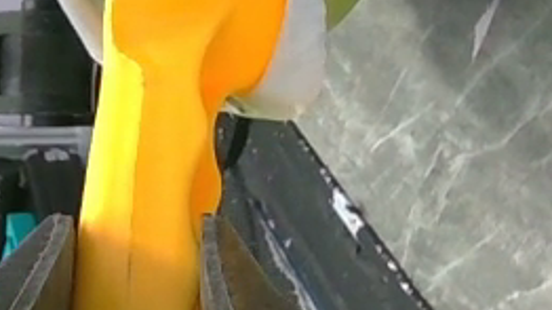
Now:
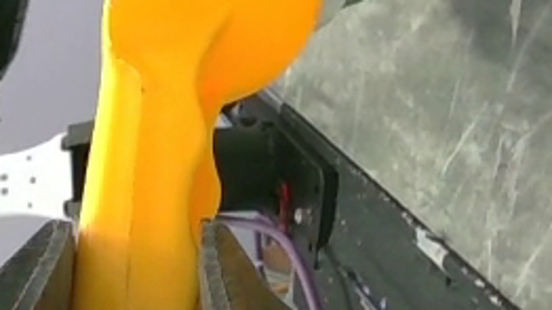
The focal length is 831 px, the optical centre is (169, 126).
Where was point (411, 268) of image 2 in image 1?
[322, 223]
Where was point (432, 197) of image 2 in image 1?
[356, 167]
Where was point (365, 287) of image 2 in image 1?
[270, 221]
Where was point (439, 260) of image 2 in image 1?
[353, 228]
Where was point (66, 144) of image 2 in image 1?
out of view
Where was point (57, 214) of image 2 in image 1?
out of view
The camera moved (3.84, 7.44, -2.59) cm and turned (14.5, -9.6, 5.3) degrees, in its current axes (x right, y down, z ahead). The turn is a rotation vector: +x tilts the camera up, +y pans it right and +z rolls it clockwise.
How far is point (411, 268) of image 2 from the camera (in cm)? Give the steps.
Same point in image 1: (322, 223)
Lens distortion: small
With the camera's turn undone = (322, 223) rotated by (-14.5, 9.6, -5.3) degrees = (508, 435)
Shift in y = 435 − 268 = 167 px
Pixels from centre = 435 − 126 = 309 px
Depth = (focal length × move down − pixels from centre × move ahead) ÷ shift = (831 × 7.44 − 309 × (-2.59)) ÷ 167 = (6182.64 − (-800.31)) ÷ 167 = 6982.95 ÷ 167 = 41.8 cm
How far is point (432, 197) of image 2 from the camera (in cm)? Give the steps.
Same point in image 1: (356, 167)
Lens distortion: small
With the camera's turn undone = (356, 167) rotated by (-14.5, 9.6, -5.3) degrees = (536, 367)
Shift in y = 367 − 197 = 170 px
Pixels from centre = 367 − 126 = 241 px
Depth = (focal length × move down − pixels from centre × move ahead) ÷ shift = (831 × 7.44 − 241 × (-2.59)) ÷ 170 = (6182.64 − (-624.19)) ÷ 170 = 6806.83 ÷ 170 = 40.0 cm
